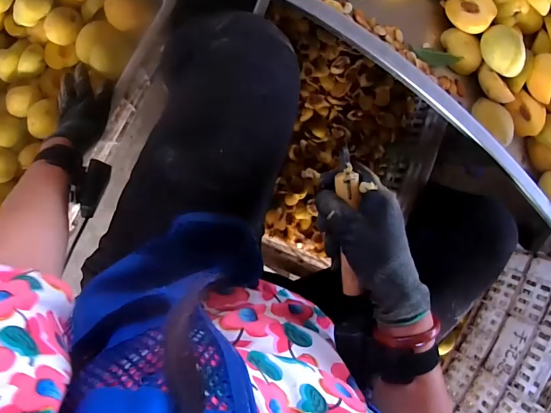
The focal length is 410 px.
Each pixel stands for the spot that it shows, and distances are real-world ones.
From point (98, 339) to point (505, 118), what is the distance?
0.54 m

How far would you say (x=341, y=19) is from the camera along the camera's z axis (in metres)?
0.40

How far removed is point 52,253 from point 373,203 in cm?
30.1

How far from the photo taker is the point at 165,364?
20.7 centimetres

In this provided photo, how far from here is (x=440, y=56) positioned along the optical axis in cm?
47.2

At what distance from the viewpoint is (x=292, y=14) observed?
65.0cm

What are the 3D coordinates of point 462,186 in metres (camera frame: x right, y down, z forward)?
(0.507, -0.066, 1.011)

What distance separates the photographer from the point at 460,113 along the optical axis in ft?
1.44

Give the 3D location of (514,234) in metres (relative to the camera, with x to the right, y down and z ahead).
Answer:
(0.318, 0.024, 0.467)

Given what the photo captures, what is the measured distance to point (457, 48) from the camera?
45.9 centimetres

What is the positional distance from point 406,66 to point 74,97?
1.419ft

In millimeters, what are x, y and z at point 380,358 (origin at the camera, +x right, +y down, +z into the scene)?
(105, 139, 360)

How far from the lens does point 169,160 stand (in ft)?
1.23

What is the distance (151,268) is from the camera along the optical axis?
369 millimetres

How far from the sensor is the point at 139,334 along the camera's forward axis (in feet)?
0.84

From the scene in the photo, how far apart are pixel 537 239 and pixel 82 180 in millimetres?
1100
